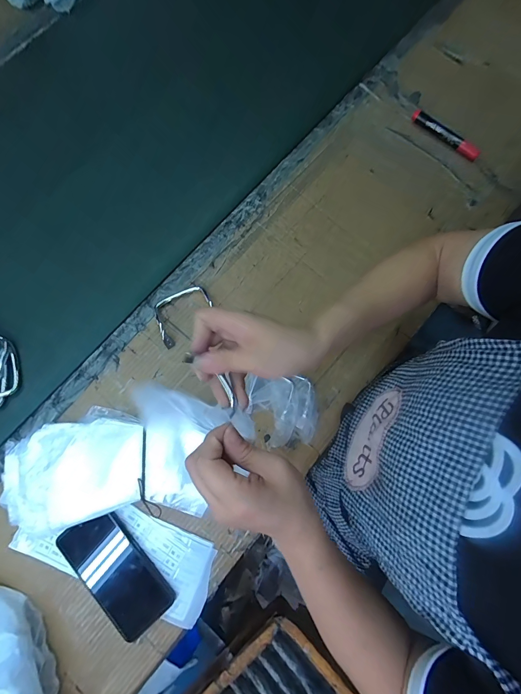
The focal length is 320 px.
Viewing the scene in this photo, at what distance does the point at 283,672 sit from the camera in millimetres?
605

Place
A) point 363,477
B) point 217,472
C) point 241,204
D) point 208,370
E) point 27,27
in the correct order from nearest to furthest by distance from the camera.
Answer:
point 217,472, point 208,370, point 363,477, point 241,204, point 27,27

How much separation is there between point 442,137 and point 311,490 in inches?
24.06

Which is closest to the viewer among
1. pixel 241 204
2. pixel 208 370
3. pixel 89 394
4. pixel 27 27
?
pixel 208 370

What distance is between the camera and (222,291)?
0.503 metres

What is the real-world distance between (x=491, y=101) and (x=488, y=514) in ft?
2.539

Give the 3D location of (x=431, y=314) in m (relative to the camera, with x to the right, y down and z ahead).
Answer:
(0.262, -0.050, 0.492)

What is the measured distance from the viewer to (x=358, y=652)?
0.923ft

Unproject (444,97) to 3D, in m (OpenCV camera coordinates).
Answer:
(0.362, -0.491, 0.631)

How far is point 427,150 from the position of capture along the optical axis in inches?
21.44

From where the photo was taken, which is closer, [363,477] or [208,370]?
[208,370]

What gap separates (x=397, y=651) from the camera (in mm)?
287

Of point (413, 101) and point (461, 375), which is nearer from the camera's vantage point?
point (461, 375)

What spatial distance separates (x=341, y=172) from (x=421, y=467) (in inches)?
18.99

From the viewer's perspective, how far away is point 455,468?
0.237 m

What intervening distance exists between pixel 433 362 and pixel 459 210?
0.354 metres

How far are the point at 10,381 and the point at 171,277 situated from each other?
10.92 inches

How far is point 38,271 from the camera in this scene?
1.959 feet

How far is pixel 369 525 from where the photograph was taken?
1.023 ft

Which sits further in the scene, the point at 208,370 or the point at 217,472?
the point at 208,370

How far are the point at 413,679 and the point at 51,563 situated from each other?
0.438m

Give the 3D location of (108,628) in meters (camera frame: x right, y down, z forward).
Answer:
(-0.196, 0.364, 0.415)

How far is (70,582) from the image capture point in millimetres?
427
